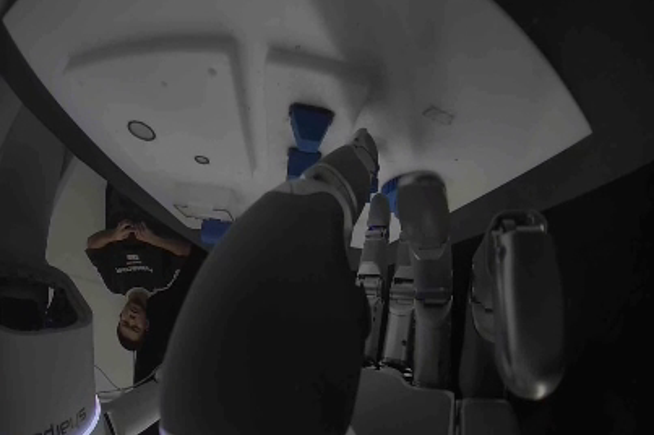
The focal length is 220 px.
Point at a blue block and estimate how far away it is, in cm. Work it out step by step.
Position in the image: (309, 124)
Opposite edges: (292, 128), (328, 128)
Size in the image = 328 - 292 = 36 px
True size ~ 1.8 cm
Depth = focal length * true size / size in the image = 220 * 1.8 / 36 = 11.0 cm
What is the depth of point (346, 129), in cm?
12.2
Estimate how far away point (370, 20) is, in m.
0.07
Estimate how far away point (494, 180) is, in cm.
16.2
